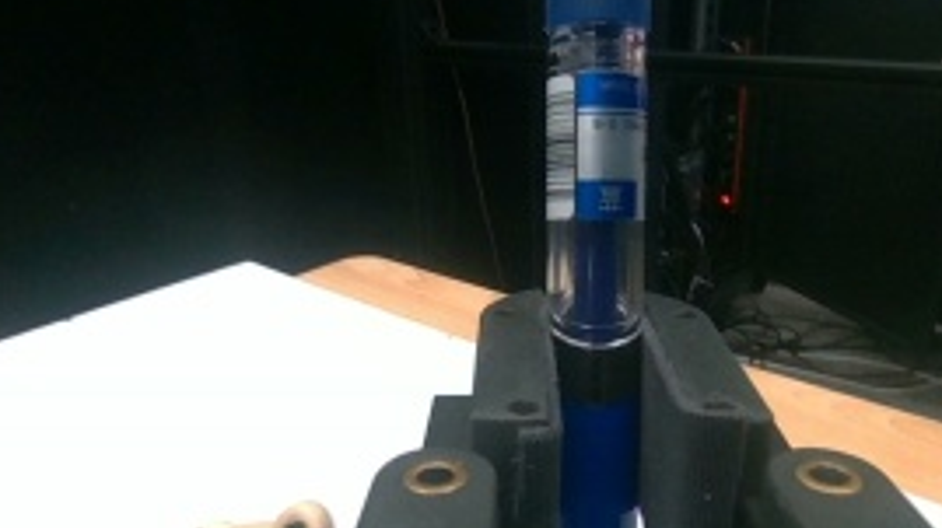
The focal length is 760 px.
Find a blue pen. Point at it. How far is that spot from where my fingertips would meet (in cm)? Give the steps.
Where the fingertips would meet: pixel (568, 352), depth ≈ 11.2 cm
Blue pen: pixel (597, 8), depth ≈ 8.4 cm
Forward = object depth - fingertip depth = 8.4 - 11.2 = -2.8 cm
Right of the fingertips ≈ 0.1 cm
Down from the fingertips ≈ -4.0 cm
Distance = √(forward² + right² + down²) = √((-2.8)² + 0.1² + (-4.0)²) = 4.9 cm
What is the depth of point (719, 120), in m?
1.886
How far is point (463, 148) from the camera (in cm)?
140.7
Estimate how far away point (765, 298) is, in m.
2.039
